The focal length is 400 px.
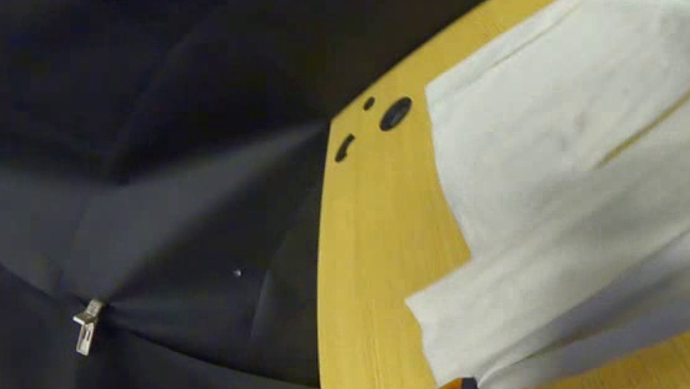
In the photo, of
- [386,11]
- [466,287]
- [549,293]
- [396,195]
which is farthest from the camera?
[386,11]

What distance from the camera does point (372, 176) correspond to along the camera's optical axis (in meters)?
0.44

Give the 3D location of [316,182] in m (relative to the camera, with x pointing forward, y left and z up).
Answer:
(0.697, 0.051, 0.023)

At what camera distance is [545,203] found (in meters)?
0.23

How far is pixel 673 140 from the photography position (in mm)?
165

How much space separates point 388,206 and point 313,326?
1.466ft

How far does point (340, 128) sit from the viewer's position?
0.61 m

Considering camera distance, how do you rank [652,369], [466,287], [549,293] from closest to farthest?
[652,369] < [549,293] < [466,287]

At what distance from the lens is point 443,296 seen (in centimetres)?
25.5

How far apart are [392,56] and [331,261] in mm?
343

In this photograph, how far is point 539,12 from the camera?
1.138 feet

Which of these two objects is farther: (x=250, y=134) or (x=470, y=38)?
(x=250, y=134)

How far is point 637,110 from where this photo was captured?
20.2 cm

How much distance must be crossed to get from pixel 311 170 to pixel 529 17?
448 millimetres

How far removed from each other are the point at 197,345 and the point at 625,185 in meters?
0.72

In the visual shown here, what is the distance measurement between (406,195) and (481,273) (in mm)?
146

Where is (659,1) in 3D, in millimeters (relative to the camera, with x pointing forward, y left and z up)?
(221, -251, 203)

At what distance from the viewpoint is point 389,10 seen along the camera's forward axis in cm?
47.0

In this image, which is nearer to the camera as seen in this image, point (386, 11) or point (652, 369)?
point (652, 369)

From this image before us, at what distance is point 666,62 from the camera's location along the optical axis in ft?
0.64

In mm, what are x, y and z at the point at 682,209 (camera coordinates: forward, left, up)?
(142, -164, -8)

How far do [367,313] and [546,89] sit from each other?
266 millimetres

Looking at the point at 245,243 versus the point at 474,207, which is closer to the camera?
the point at 474,207
